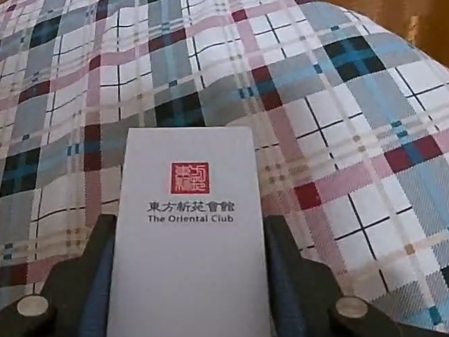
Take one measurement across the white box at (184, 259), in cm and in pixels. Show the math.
Actual span ~ 3.9 cm
Edges: (114, 260), (265, 259)
Apparent span = sqrt((265 - 114)**2 + (260 - 259)**2) = 151 px
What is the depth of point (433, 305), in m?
0.10
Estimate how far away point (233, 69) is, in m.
0.19
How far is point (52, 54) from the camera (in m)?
0.24
